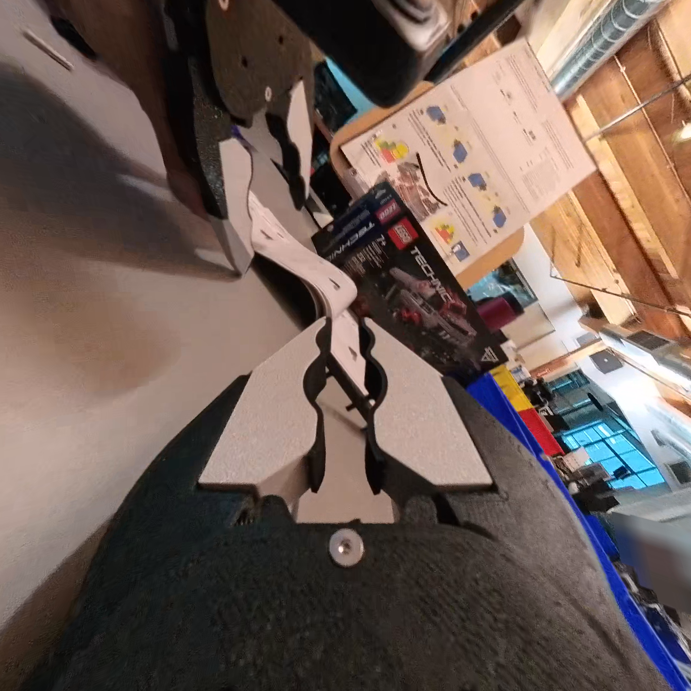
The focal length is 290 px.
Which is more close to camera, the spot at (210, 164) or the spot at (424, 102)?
the spot at (210, 164)
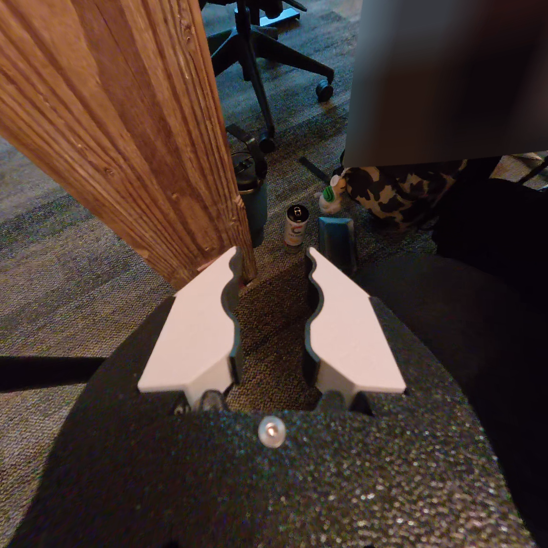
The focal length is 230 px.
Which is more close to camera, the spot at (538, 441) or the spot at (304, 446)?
the spot at (304, 446)
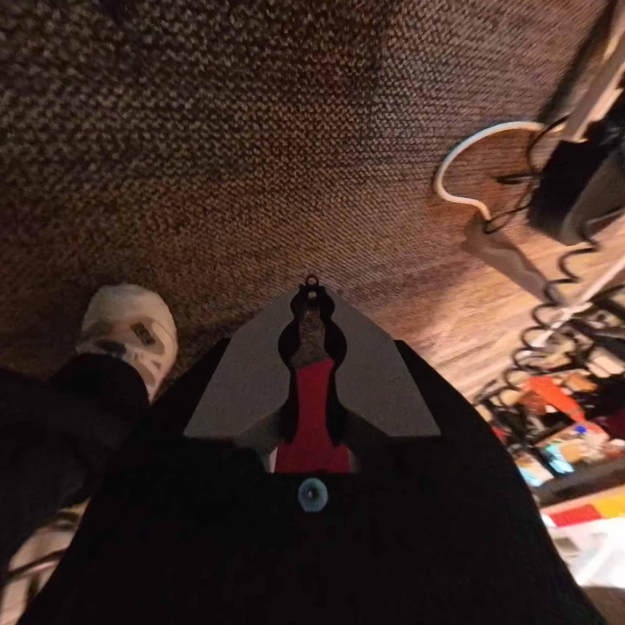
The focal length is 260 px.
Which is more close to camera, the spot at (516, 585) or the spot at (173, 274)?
the spot at (516, 585)
